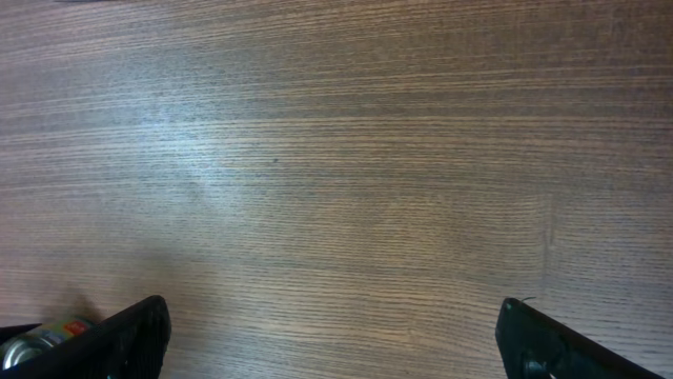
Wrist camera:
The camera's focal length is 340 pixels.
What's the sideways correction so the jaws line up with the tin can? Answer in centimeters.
21.1 cm left.

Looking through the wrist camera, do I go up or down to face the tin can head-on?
Down.

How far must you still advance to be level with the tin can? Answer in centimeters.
Approx. 10.3 cm.

